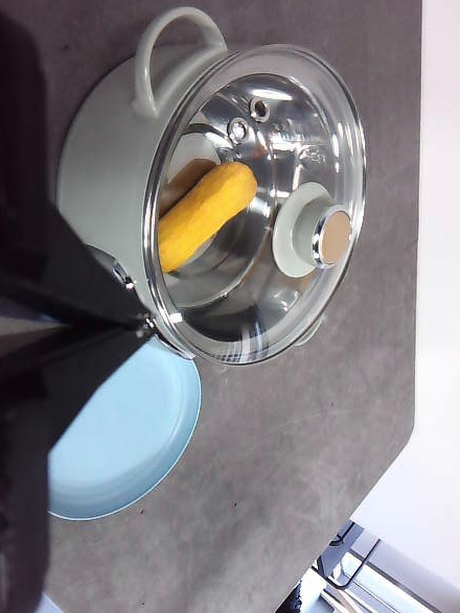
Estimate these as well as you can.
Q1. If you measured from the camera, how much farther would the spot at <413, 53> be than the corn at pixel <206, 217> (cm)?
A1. 31.4 cm

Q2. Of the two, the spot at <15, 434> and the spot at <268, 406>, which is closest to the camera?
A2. the spot at <15, 434>

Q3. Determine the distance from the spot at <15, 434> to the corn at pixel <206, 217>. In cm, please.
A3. 33.8 cm

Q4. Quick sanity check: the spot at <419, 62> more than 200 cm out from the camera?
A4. no

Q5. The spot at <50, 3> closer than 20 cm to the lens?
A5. no

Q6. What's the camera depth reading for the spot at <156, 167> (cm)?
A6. 29.1 cm

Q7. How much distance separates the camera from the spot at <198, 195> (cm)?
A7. 38.2 cm

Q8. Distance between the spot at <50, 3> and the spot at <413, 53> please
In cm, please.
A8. 53.9 cm

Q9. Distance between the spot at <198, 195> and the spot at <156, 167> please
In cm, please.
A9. 9.3 cm

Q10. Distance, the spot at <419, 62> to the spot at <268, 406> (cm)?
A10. 55.4 cm

